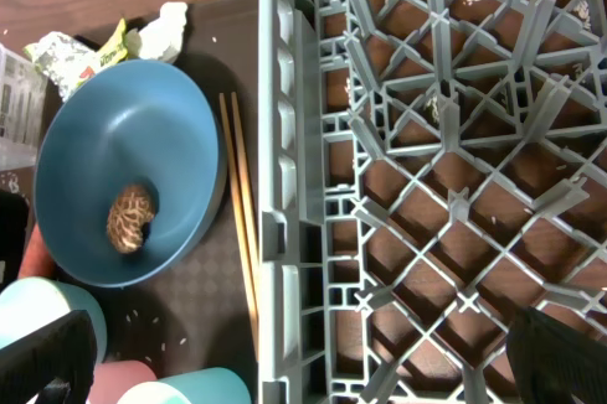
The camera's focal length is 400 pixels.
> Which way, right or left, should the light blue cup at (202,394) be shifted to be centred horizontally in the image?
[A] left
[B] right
B
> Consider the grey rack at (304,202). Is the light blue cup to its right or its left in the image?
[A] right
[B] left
B
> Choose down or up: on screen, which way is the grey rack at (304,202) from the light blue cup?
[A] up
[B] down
A
